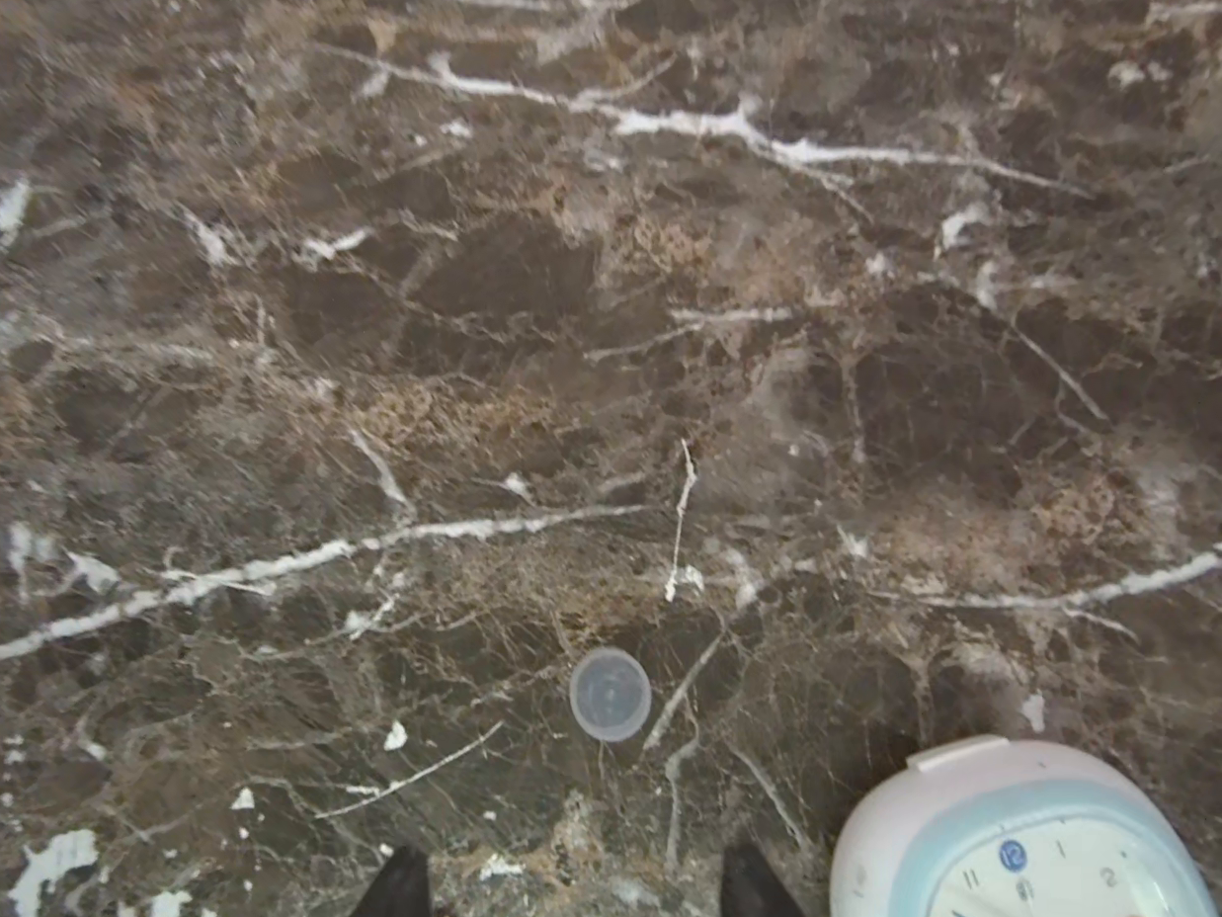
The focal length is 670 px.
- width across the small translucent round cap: 2.8 cm
